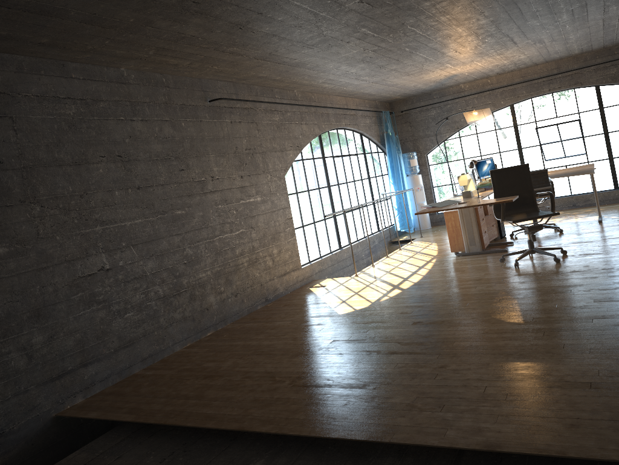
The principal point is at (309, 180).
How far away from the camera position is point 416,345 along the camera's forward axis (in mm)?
3676

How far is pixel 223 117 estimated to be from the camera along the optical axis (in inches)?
228

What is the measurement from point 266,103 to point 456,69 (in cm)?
327

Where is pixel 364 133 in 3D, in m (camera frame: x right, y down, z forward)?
(0.94, -0.81, 9.20)

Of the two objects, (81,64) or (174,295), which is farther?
(174,295)

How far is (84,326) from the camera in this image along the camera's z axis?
393 cm

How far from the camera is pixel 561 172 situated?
290 inches

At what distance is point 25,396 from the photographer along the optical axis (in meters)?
3.48

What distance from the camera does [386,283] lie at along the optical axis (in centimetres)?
585

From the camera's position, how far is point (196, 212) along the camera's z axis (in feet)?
17.0

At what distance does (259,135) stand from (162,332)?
8.67 feet

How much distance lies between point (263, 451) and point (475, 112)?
20.4 feet

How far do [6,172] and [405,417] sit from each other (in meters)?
2.97

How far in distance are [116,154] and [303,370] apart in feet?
7.67

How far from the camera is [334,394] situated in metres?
3.09

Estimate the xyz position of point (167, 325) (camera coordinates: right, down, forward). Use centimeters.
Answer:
(-123, 126, 463)

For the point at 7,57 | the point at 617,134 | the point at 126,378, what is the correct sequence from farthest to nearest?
the point at 617,134 → the point at 126,378 → the point at 7,57

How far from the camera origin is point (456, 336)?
371 cm

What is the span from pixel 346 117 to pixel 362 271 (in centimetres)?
280

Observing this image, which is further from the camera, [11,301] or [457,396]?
[11,301]

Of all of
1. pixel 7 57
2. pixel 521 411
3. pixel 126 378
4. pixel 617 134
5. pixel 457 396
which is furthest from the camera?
pixel 617 134

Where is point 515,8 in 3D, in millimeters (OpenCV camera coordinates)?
(1979, -1645, 5116)

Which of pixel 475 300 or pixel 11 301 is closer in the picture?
pixel 11 301
